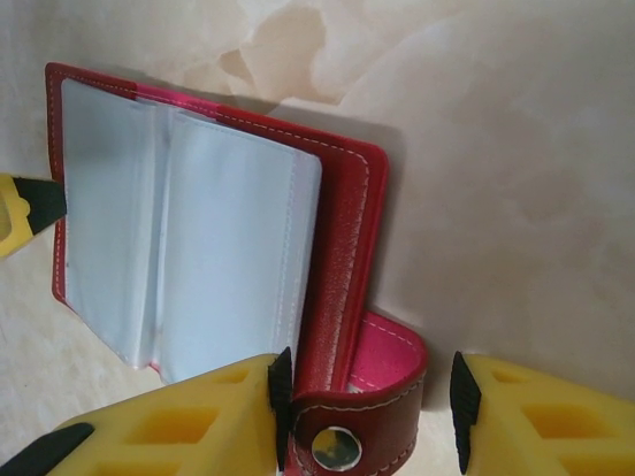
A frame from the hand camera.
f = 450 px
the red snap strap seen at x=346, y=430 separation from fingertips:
1.2 centimetres
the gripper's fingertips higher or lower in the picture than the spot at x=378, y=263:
lower
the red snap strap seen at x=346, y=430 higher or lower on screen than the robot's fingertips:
lower
